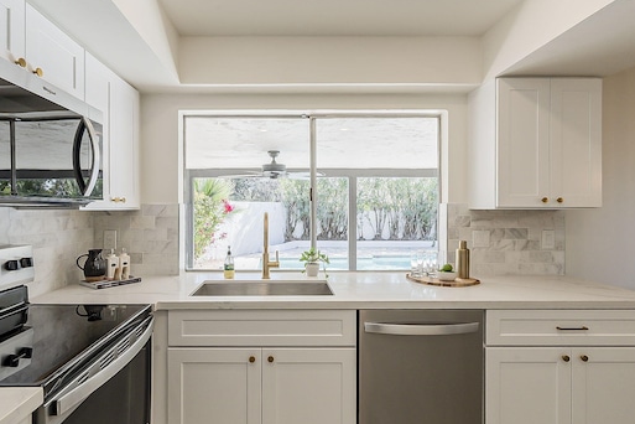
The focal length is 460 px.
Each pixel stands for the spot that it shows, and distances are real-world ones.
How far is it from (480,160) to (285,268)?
1351 mm

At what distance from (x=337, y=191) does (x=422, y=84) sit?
33.2 inches

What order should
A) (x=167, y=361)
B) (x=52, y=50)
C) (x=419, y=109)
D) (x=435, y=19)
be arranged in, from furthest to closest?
1. (x=419, y=109)
2. (x=435, y=19)
3. (x=167, y=361)
4. (x=52, y=50)

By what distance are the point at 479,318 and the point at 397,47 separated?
1522 millimetres

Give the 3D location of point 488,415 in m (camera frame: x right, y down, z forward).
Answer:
(0.78, 0.93, 2.12)

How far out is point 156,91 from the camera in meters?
2.69

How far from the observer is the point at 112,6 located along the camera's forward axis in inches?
62.1

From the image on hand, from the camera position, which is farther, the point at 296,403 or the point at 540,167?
the point at 540,167

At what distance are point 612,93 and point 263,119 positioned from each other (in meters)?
2.15

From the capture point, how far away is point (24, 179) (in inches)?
49.3

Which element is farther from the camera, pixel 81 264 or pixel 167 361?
pixel 81 264

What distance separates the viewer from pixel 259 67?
2.58 metres

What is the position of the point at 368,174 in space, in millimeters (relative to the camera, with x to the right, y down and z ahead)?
(329, -247, 3027)

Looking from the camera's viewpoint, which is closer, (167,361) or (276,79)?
(167,361)

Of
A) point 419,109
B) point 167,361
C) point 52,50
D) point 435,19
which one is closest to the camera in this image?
point 52,50

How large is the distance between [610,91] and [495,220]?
103 centimetres

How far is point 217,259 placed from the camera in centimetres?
298

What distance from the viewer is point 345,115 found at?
3.00 meters

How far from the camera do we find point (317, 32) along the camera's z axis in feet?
8.35

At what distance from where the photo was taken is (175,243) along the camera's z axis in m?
2.78

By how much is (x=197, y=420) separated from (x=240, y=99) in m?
1.79

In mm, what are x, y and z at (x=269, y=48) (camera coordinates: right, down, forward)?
(-273, -914, 2580)

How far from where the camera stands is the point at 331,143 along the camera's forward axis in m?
3.01
